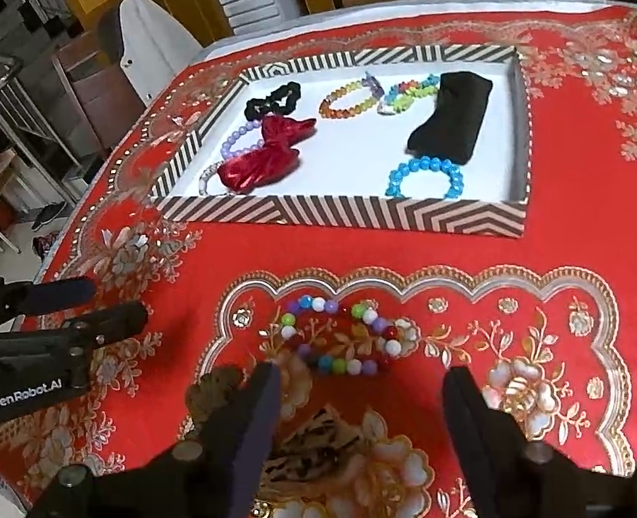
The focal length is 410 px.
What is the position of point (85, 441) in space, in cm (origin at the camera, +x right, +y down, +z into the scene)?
(-19.6, 14.6, 26.6)

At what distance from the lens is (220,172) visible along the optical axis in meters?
0.36

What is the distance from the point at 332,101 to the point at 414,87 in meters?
0.09

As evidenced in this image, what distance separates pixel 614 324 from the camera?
0.632 feet

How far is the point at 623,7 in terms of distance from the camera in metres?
0.37

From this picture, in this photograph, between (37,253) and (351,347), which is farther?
(37,253)

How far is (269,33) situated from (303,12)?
2.481ft

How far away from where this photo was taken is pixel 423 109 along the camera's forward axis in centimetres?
36.3

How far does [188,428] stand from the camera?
0.25m

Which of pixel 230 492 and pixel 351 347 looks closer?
pixel 230 492

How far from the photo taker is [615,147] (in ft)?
0.87

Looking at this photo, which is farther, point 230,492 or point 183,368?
point 183,368

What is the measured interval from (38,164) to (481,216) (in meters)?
2.49

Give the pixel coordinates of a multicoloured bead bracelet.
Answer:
[344,337]

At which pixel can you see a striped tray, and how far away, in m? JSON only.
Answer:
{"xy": [350, 214], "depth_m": 0.287}

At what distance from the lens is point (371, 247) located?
0.941 feet

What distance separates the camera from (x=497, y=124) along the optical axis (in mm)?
321

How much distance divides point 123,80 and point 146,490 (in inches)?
48.20

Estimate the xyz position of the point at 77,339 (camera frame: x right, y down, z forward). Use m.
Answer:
(-0.111, 0.035, 0.158)
